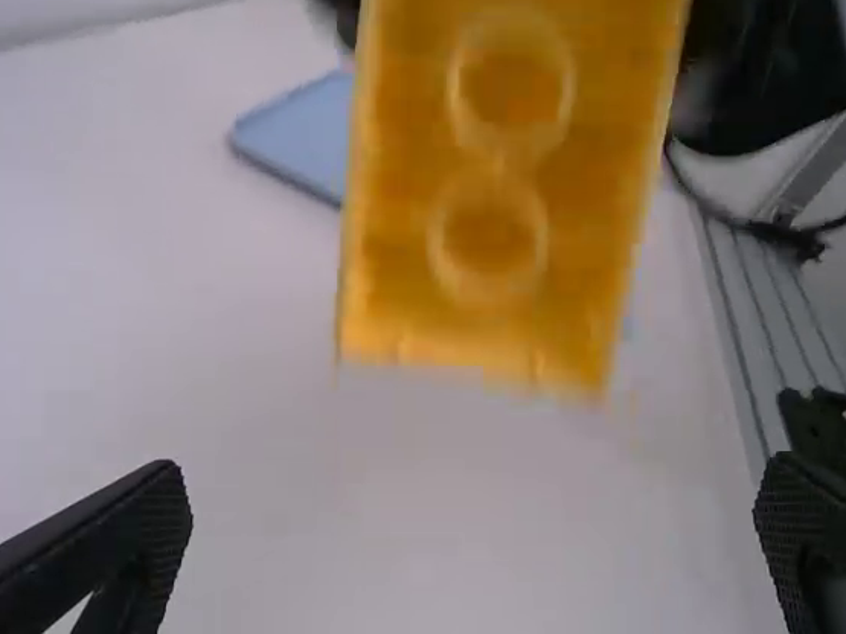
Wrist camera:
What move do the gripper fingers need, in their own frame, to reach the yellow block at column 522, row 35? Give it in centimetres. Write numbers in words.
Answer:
Zero centimetres right, seven centimetres up, one centimetre back.
